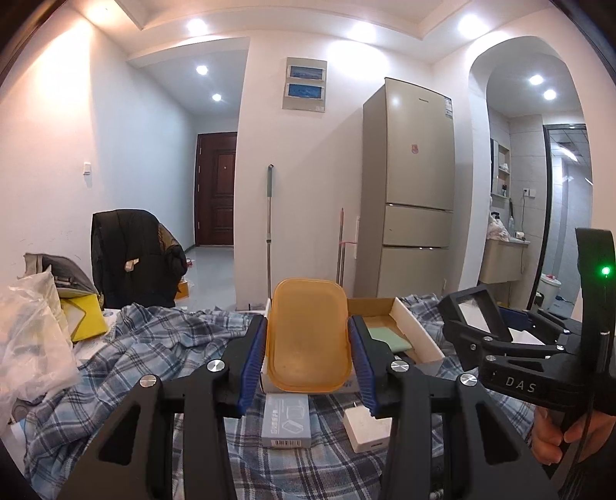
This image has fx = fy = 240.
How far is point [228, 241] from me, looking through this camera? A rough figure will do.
about 14 feet
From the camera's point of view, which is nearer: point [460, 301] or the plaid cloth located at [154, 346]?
point [460, 301]
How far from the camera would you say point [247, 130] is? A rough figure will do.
about 5 feet
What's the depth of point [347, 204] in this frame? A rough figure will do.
about 6 feet
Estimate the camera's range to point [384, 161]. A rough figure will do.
about 4 feet
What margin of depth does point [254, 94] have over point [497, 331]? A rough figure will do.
about 4 feet
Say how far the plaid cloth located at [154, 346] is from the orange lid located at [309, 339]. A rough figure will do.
about 1 foot
